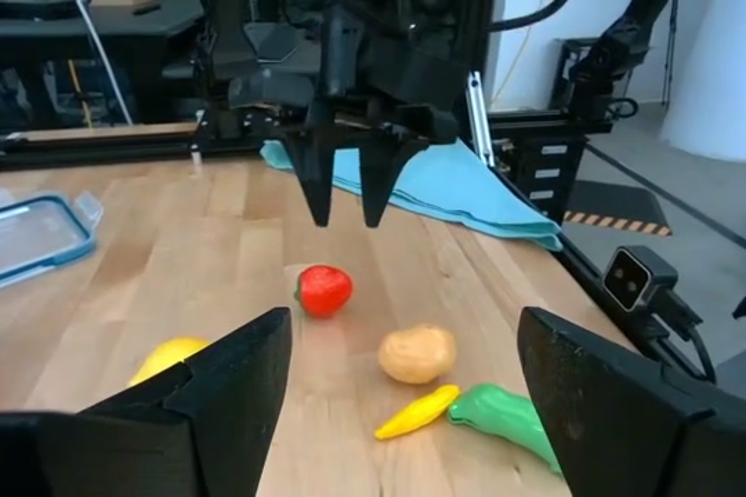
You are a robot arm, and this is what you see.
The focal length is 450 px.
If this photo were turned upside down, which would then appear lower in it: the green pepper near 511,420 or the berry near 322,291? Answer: The berry.
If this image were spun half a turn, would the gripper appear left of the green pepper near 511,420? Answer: No.
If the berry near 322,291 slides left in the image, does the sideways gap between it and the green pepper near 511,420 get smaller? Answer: No.
